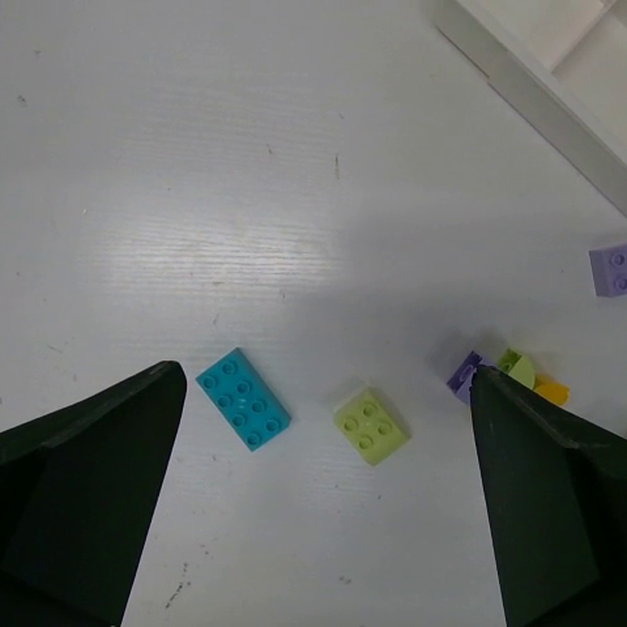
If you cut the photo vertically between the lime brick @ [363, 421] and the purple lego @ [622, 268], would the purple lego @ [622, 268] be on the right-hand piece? yes
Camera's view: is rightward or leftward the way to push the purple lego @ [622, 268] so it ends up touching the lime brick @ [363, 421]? leftward
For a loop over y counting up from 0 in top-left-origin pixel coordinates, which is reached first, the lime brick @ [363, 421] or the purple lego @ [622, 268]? the purple lego
